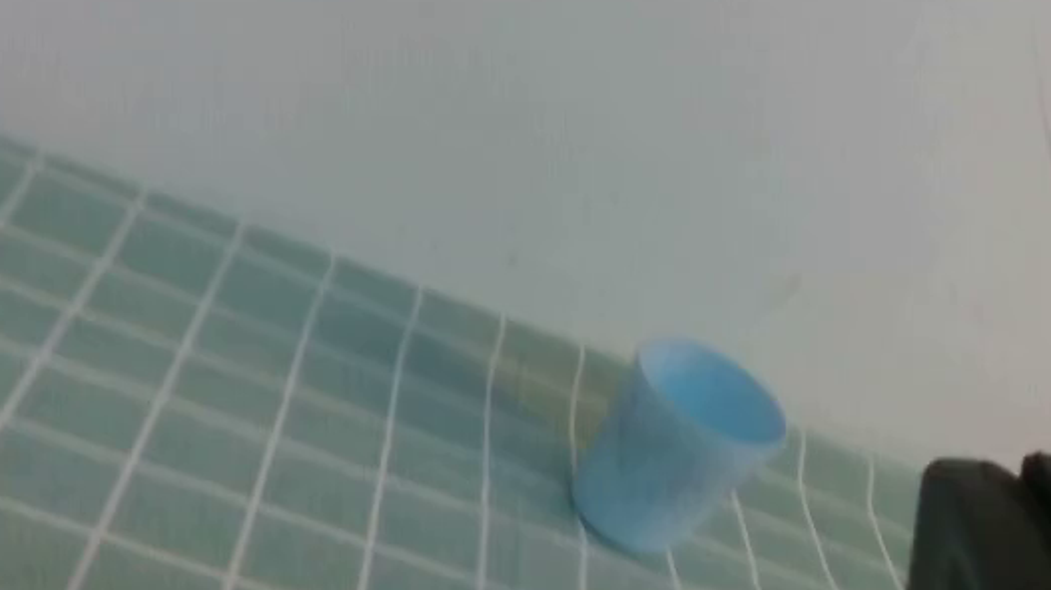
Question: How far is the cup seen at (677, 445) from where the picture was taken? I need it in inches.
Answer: 19.7 in

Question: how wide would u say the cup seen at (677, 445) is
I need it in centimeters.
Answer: 6.2 cm

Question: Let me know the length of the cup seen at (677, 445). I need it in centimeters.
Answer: 10.1 cm

